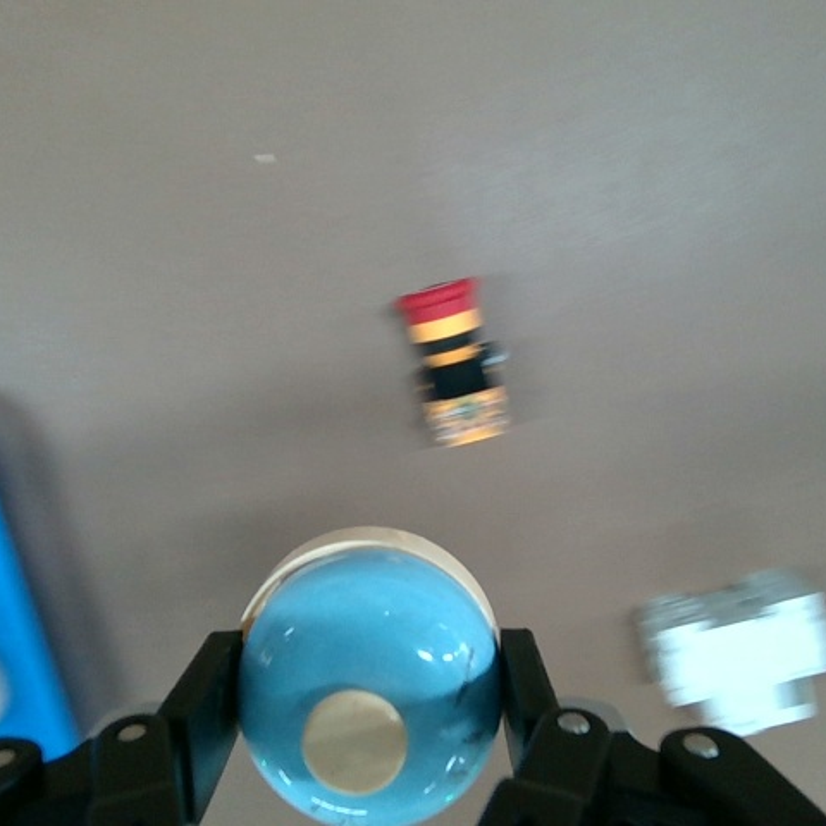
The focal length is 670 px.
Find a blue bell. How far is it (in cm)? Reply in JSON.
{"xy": [369, 671], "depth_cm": 12.8}
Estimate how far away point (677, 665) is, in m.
0.332
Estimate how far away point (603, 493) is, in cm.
35.4
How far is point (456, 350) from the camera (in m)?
0.316
